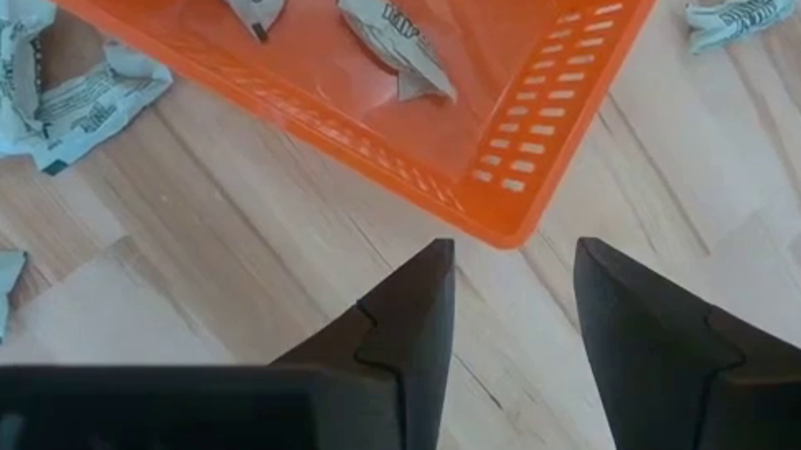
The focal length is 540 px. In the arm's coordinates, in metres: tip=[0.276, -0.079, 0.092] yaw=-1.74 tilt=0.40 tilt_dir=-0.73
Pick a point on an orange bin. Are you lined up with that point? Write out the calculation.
Orange bin: pixel (503, 203)
Spot straight below the gripper: (464, 224)
Gap right in the picture ≈ 0.017 m
Gap up in the picture ≈ 0.004 m
Picture right, in the arm's axes = (cos(yaw), sin(yaw)) = (cos(-1.74), sin(-1.74)) = (-0.168, -0.986)
Picture up, in the arm's axes = (-sin(yaw), cos(yaw)) = (0.986, -0.168)
Move = gap right × picture right + gap up × picture up = 0.017 × (-0.168, -0.986) + 0.004 × (0.986, -0.168) = (0.001, -0.017) m
Goal = tip + move = (0.276, -0.079) + (0.001, -0.017) = (0.277, -0.096) m
Length of the move = √(0.001² + (-0.017)²) = 0.017 m
Lined up (within 0.02 m)? 0.017 < 0.02, so yes
